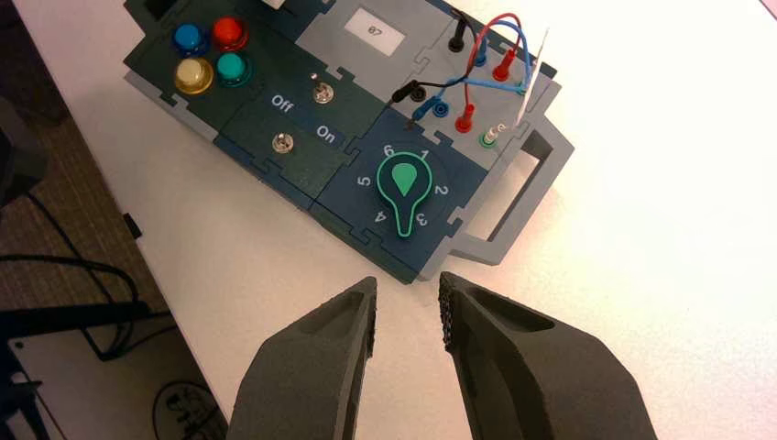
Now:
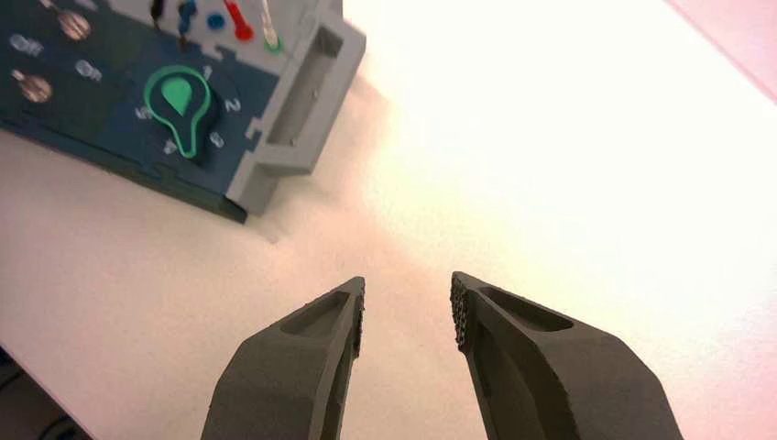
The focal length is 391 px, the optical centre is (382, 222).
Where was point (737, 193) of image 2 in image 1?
out of view
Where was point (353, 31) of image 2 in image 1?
[562, 141]
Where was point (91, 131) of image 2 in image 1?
[317, 188]
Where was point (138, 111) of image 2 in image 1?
[360, 179]
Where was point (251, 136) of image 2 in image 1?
[452, 222]
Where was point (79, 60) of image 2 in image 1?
[320, 124]
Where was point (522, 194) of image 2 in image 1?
[676, 318]
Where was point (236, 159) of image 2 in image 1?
[436, 242]
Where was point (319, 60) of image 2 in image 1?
[524, 161]
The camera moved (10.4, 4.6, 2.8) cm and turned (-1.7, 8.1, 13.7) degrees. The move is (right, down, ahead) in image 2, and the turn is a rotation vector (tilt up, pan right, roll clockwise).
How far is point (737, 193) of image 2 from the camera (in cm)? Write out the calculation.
In image 1: out of view, so can't triangulate
Depth by eye: about 41.4 cm
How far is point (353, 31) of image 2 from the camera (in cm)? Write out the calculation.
In image 1: (562, 141)
Lens distortion: small
With the camera's turn undone = (562, 141) rotated by (1.7, -8.1, -13.7) degrees = (476, 101)
Parallax in x = 476 - 353 = 123 px
Pixels from centre = 476 - 382 = 94 px
Depth = (focal length * move right - pixels from centre * move ahead) / parallax = (391 * 10.4 - 94 * 2.8) / 123 = (4066.4 - 263.2) / 123 = 3803.2 / 123 = 30.9 cm
